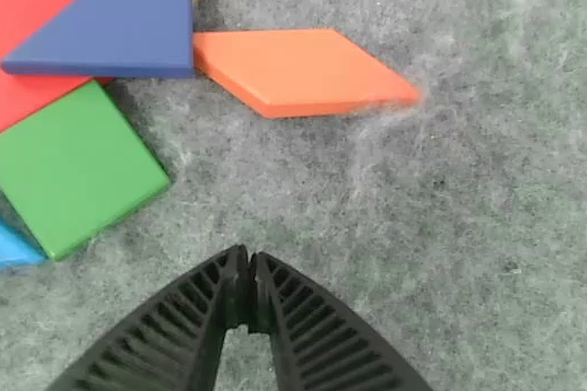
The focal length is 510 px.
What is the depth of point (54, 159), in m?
0.131
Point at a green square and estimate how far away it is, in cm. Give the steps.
Position in the image: (71, 166)
Edge pixels: (14, 207), (131, 127)
Span in the image = sqrt((131 - 14)**2 + (207 - 127)**2) = 142 px
Actual span ~ 3.5 cm
Distance from the camera = focal length * actual span / span in the image = 510 * 3.5 / 142 = 12.6 cm
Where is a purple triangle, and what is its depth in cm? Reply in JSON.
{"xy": [119, 16], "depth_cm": 13.4}
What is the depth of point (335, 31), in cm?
15.9
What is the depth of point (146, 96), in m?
0.147
